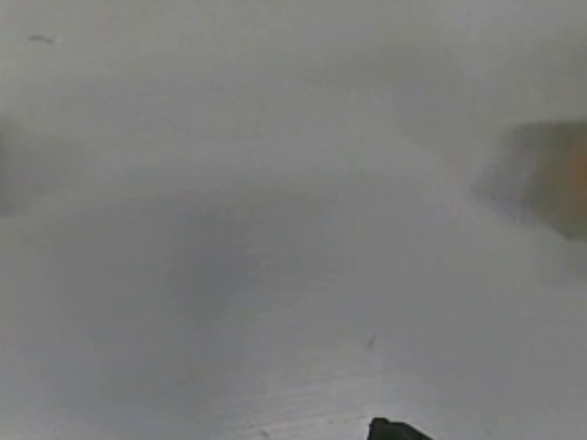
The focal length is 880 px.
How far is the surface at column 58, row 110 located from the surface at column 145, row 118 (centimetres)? 3.2
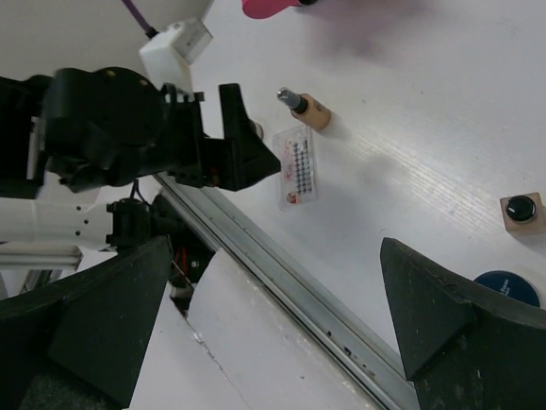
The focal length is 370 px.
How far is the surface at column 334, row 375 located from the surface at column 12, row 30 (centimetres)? 72.6
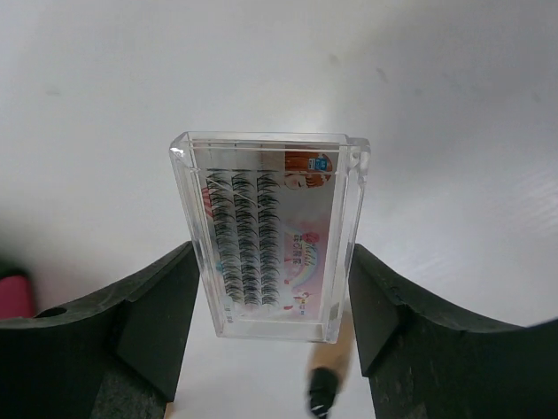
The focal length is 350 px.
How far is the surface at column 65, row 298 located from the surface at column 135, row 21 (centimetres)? 33.6
